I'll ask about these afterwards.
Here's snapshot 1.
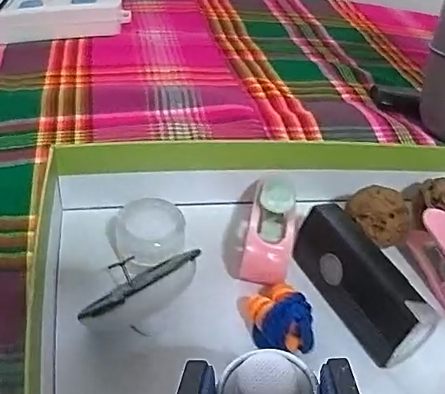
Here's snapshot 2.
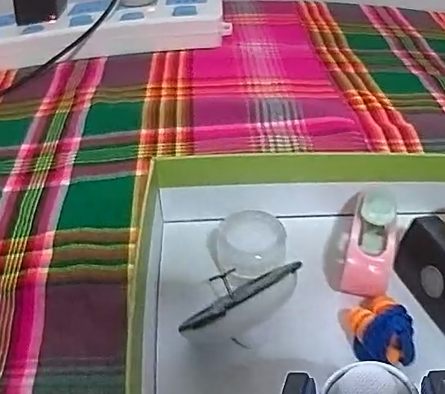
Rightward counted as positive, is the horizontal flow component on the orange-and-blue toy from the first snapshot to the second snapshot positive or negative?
positive
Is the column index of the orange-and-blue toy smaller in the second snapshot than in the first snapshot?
no
